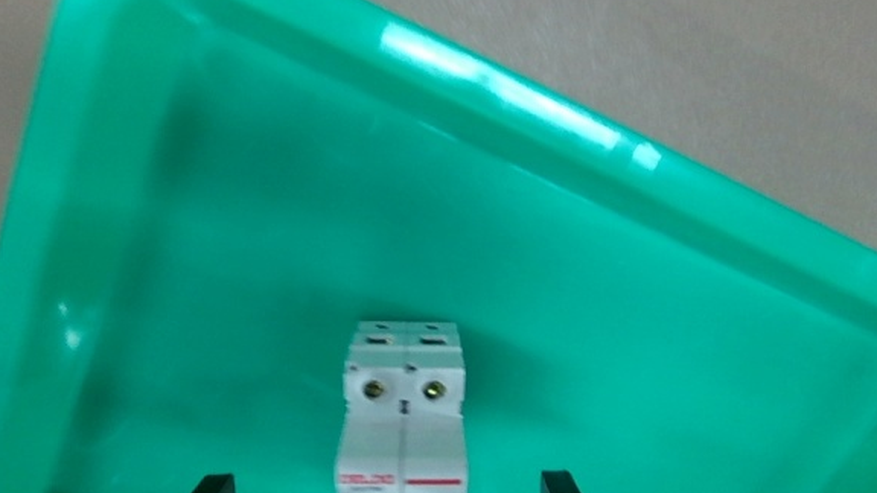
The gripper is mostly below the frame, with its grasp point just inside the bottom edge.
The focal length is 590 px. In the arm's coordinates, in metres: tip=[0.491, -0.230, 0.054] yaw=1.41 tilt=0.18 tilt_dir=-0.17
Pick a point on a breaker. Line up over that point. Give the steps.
Breaker: pixel (402, 463)
Going straight down, the gripper lands at: (387, 489)
Gap right in the picture ≈ 0.004 m
Gap up in the picture ≈ 0.011 m
Picture right, in the arm's axes = (cos(yaw), sin(yaw)) = (cos(1.41), sin(1.41)) = (0.160, 0.987)
Picture up, in the arm's axes = (-sin(yaw), cos(yaw)) = (-0.987, 0.160)
Move = gap right × picture right + gap up × picture up = 0.004 × (0.160, 0.987) + 0.011 × (-0.987, 0.160) = (-0.010, 0.006) m
Target = tip + move = (0.491, -0.230) + (-0.010, 0.006) = (0.481, -0.224) m
Length of the move = √((-0.010)² + 0.006²) = 0.012 m
Lined up to begin with (within 0.02 m)? 0.012 < 0.02, so yes
